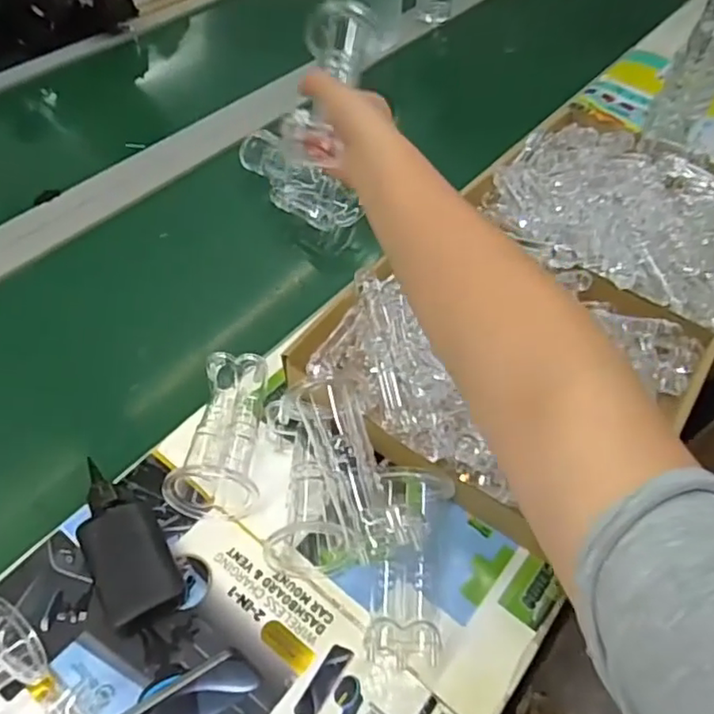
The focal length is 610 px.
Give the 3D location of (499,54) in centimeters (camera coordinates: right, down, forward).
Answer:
(26.6, -56.8, 114.2)

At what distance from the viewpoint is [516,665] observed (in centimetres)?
42.7

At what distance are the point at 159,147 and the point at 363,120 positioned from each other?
0.505 m

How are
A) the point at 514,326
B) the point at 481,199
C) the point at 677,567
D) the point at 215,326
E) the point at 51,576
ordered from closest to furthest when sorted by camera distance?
1. the point at 677,567
2. the point at 514,326
3. the point at 51,576
4. the point at 481,199
5. the point at 215,326

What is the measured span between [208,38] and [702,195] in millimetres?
1081

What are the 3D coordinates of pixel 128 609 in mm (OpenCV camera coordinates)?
(-160, 177, 428)

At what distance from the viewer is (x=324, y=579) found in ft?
1.508

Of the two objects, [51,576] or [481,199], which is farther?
[481,199]

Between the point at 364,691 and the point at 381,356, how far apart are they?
0.252 m

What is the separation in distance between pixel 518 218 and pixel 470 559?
371 mm

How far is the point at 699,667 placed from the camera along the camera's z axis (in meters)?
0.200

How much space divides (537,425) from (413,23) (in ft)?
3.419

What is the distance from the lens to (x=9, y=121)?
3.381 feet

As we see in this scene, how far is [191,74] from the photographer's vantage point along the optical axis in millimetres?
1363

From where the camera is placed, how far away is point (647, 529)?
0.781ft

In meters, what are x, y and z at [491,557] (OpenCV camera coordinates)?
(0.105, 0.157, 0.477)

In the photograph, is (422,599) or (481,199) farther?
(481,199)

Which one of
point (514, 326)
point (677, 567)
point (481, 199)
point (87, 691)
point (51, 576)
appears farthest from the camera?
point (481, 199)

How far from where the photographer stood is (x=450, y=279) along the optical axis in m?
0.362

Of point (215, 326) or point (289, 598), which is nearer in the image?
point (289, 598)

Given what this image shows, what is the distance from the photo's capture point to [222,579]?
0.462 metres

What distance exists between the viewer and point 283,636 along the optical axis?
43.6 cm

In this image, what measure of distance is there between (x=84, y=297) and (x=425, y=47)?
0.741 metres
